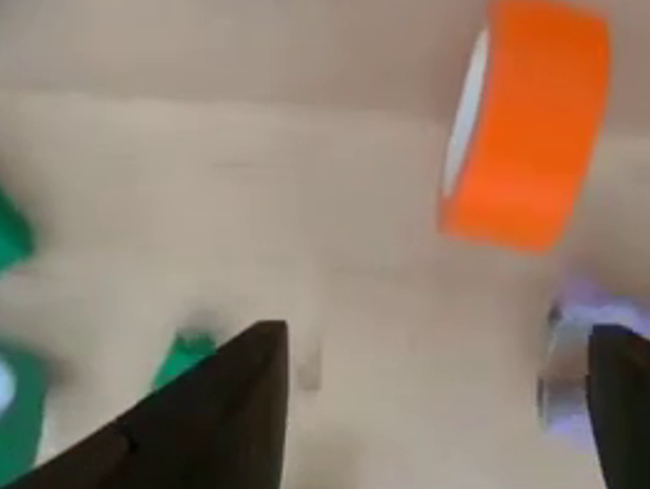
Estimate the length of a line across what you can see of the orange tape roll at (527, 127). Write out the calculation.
Physical size: about 5.4 cm
Edge pixels: (496, 241), (558, 3)
Size in pixels = sqrt((558 - 496)^2 + (241 - 3)^2) = 246 px
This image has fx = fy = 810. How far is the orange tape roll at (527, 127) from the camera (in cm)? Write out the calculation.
Depth = focal length * physical size / size in pixels = 810 * 5.4 / 246 = 17.8 cm
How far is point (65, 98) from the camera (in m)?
0.23
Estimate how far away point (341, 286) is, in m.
0.25
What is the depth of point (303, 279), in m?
0.25
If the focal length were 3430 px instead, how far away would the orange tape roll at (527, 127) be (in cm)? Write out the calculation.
Depth = focal length * physical size / size in pixels = 3430 * 5.4 / 246 = 75.3 cm
